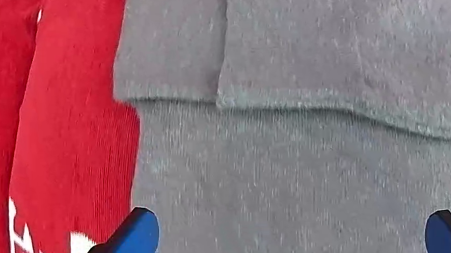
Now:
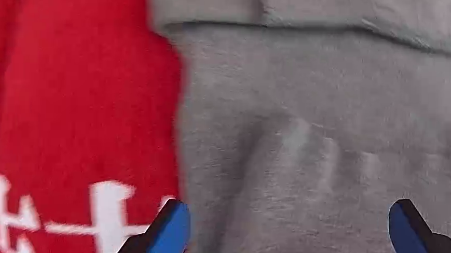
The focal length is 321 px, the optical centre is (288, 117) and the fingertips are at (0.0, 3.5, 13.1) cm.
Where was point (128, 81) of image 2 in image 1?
[102, 149]
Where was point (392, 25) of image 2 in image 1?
[383, 108]
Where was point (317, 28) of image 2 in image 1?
[285, 111]
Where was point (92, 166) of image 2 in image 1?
[70, 219]
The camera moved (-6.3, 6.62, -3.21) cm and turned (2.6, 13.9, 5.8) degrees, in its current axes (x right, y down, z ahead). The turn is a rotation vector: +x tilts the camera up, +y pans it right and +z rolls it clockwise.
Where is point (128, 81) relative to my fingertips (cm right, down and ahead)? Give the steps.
In image 1: (102, 149)
Lens distortion: too large to triangulate
Estimated depth ≈ 18.3 cm
Right of the camera ≈ -10.0 cm
Down from the camera ≈ -2.3 cm
Offset = (right, down, depth) - fingertips = (-10.0, -2.3, 18.3) - (0.0, 3.5, 13.1) = (-10.0, -5.8, 5.2) cm
Between the fingers? no
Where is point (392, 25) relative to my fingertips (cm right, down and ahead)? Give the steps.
In image 1: (383, 108)
Lens distortion: large, but it has little effect on this depth
Without the rotation = (383, 108) rotated by (-2.6, -13.9, -5.8) degrees = (302, 117)
Shift in y = 117 - 25 = 92 px
Pixels from centre = 117 - 117 = 0 px
Depth = (focal length × move down - pixels from centre × move ahead) / shift = (321 × 6.62 - 0 × (-3.21)) / 92 = (2125.02 - 0) / 92 = 2125.02 / 92 = 23.1 cm
Right of the camera ≈ 8.0 cm
Down from the camera ≈ -7.1 cm
Offset = (right, down, depth) - fingertips = (8.0, -7.1, 23.1) - (0.0, 3.5, 13.1) = (8.0, -10.6, 10.0) cm
Between the fingers? no
